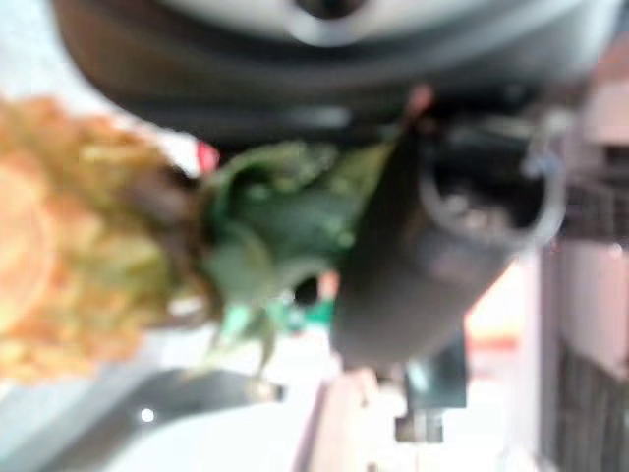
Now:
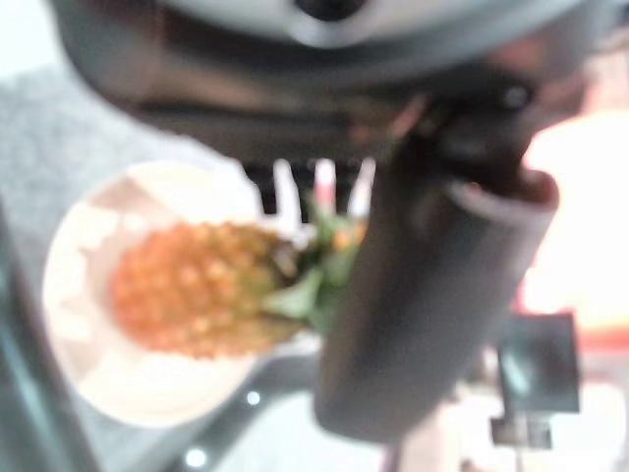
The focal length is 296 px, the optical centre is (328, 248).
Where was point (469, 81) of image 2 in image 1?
on the gripper
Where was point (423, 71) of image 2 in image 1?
on the gripper
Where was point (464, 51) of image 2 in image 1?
on the gripper
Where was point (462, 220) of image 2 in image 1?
on the gripper
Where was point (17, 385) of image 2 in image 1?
out of view
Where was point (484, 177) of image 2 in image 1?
on the gripper
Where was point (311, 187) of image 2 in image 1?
moved
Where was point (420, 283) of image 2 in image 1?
on the gripper
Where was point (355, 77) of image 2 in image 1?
on the gripper
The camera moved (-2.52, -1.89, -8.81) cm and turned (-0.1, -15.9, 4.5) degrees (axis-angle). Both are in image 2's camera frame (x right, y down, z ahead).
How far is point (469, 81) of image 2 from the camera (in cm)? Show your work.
In image 1: it moves with the camera, so can't triangulate
Estimated depth ≈ 4.5 cm
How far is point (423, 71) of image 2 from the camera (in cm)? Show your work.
In image 1: it moves with the camera, so can't triangulate
Estimated depth ≈ 4.2 cm
